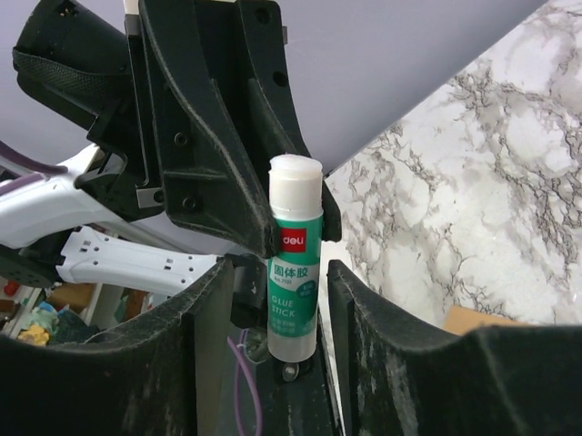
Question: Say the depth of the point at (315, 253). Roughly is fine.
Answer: About 5 inches.

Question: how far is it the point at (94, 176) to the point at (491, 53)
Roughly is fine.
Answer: About 22 inches.

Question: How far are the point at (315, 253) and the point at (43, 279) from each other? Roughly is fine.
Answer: About 17 inches.

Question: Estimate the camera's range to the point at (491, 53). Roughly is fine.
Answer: About 21 inches.

